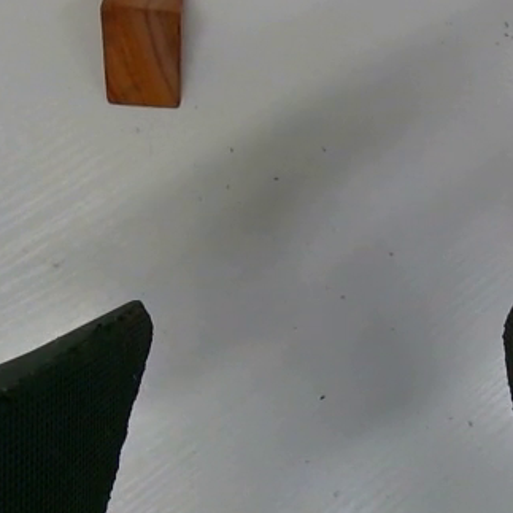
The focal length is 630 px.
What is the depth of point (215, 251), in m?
0.27
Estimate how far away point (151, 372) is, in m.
0.26
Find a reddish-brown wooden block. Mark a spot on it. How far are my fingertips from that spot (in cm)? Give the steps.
Where the fingertips would meet: at (322, 313), depth ≈ 14.9 cm
Reddish-brown wooden block: at (142, 7), depth ≈ 23.6 cm
Forward = object depth − fingertip depth = 23.6 − 14.9 = 8.7 cm
Right of the fingertips ≈ -7.2 cm
Down from the fingertips ≈ -10.7 cm
Straight-line distance = √(forward² + right² + down²) = √(8.7² + (-7.2)² + (-10.7)²) = 15.6 cm
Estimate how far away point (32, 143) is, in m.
0.25
